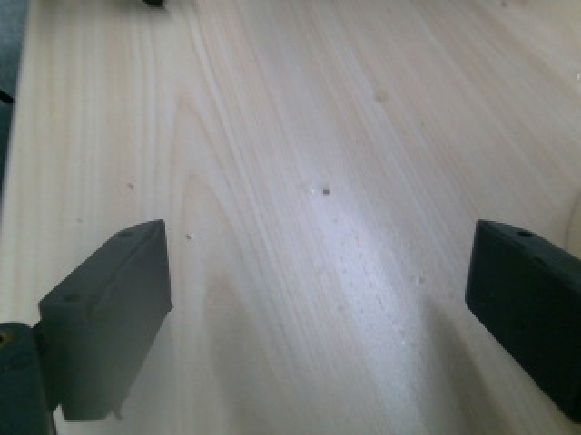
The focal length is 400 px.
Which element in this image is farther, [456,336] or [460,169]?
[460,169]

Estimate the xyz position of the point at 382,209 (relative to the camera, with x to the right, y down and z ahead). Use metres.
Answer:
(0.031, -0.003, 0.135)

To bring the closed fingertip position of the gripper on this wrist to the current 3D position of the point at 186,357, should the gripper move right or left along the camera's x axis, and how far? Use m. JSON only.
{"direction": "left", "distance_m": 0.037}

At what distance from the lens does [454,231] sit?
0.427 ft

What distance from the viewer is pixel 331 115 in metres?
0.159

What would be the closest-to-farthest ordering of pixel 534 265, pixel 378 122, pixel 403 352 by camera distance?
pixel 534 265 → pixel 403 352 → pixel 378 122

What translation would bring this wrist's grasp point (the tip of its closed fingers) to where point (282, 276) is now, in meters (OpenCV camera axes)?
(-0.009, 0.012, 0.012)

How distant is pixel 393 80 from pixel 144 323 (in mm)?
139

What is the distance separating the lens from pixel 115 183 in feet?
0.476

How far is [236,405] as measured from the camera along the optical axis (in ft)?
0.348

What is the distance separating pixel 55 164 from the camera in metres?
0.151

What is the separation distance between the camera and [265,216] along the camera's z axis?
136mm

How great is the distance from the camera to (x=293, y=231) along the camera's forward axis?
0.435 feet

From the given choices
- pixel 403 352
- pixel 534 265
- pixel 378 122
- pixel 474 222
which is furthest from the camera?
pixel 378 122

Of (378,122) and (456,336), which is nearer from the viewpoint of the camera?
(456,336)

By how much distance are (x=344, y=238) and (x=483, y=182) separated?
0.055 m

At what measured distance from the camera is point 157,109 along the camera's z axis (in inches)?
6.46

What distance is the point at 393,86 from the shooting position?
0.166 m

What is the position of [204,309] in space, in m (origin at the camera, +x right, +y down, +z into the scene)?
(-0.026, 0.028, 0.120)

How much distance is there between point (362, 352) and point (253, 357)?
0.031 meters

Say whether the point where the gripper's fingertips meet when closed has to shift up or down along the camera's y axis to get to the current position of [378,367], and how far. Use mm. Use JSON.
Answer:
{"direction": "down", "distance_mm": 35}

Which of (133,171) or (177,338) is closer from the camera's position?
(177,338)

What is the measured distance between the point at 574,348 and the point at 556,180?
9.7cm

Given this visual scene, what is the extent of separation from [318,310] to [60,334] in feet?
0.242

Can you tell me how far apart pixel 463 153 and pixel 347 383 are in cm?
9.3

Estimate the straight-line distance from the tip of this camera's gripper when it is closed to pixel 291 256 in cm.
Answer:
1.8

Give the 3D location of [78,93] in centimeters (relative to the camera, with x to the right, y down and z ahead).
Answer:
(-9.4, -5.5, 17.1)
